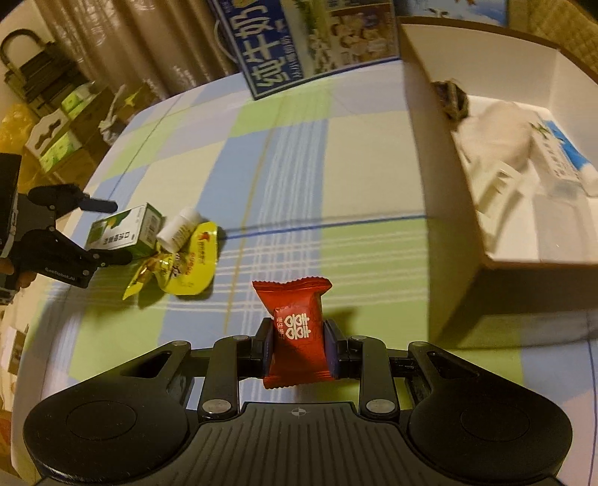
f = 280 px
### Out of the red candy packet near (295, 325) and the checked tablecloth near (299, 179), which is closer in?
the red candy packet

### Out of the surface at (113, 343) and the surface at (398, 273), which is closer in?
the surface at (398, 273)

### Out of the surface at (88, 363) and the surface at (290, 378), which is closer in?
the surface at (290, 378)

